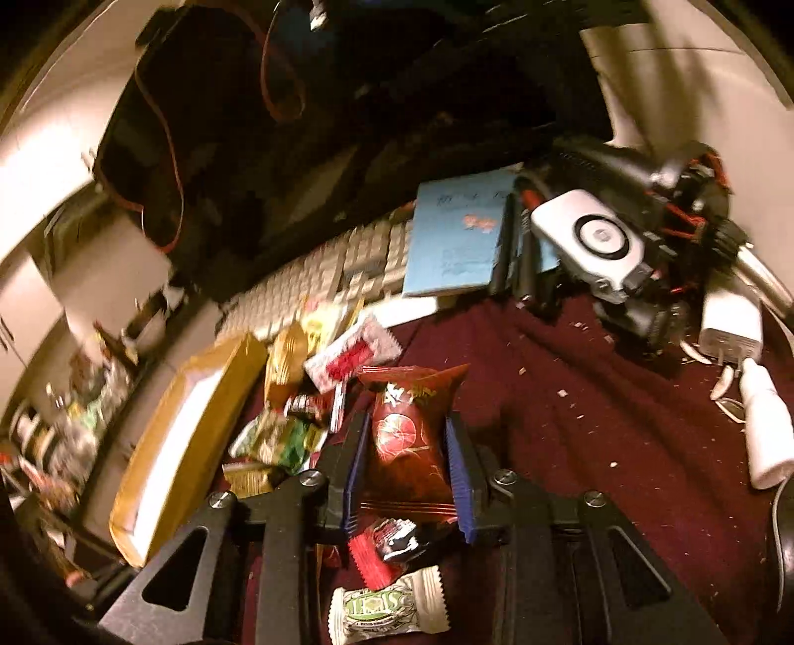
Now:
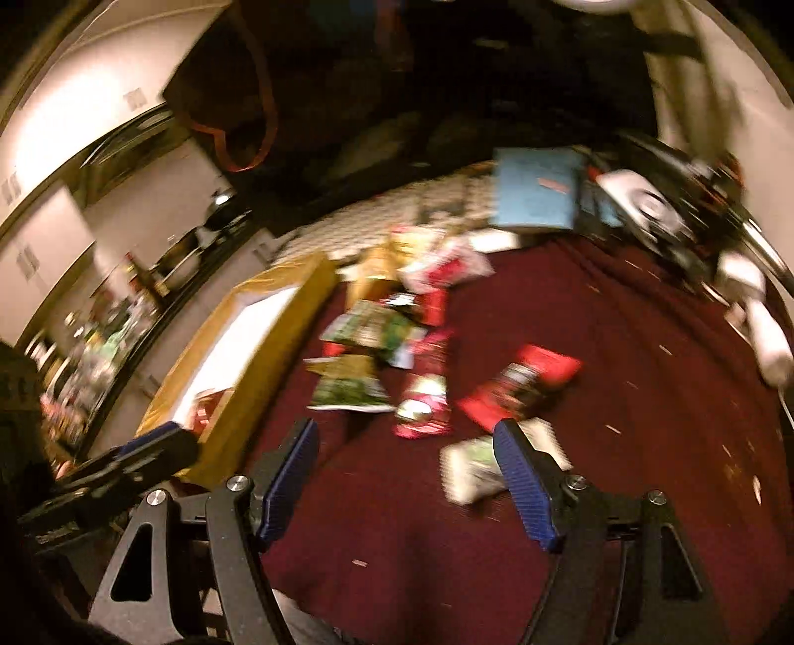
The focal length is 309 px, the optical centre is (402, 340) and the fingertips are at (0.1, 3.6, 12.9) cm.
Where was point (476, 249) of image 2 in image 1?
[385, 325]
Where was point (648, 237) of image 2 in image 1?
[599, 283]
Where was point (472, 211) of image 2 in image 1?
[389, 271]
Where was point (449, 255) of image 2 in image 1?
[351, 342]
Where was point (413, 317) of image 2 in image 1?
[313, 423]
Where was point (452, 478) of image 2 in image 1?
[336, 621]
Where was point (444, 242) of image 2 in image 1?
[351, 320]
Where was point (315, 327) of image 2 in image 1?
[242, 418]
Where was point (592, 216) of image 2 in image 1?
[527, 261]
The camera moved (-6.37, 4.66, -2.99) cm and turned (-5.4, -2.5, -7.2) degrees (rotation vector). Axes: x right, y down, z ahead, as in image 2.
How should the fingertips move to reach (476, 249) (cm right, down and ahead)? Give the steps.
In image 1: (385, 325)
Lens distortion: small
Without the rotation = (385, 325) rotated by (5.4, 2.5, 7.2) degrees = (402, 295)
Disparity in x = 402 − 476 = -74 px
Pixels from centre = 402 − 402 = 0 px
Depth = (focal length × move right − pixels from centre × move ahead) ÷ disparity = (309 × (-6.37) − 0 × (-2.99)) ÷ (-74) = (-1968.33 − 0) ÷ (-74) = -1968.33 ÷ (-74) = 26.6 cm
Right of the camera ≈ 6.7 cm
Down from the camera ≈ -8.2 cm
From the fingertips = (right, down, depth) − fingertips = (6.7, -8.2, 26.6) − (0.1, 3.6, 12.9) = (6.6, -11.8, 13.7) cm
Is that point where the fingertips would close? no
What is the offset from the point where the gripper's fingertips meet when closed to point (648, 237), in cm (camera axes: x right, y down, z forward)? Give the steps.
In image 1: (599, 283)
Lens distortion: too large to triangulate
Estimated depth ≈ 16.7 cm
Right of the camera ≈ 18.4 cm
Down from the camera ≈ -7.7 cm
From the fingertips = (right, down, depth) − fingertips = (18.4, -7.7, 16.7) − (0.1, 3.6, 12.9) = (18.3, -11.3, 3.8) cm
Is that point where the fingertips would close? no
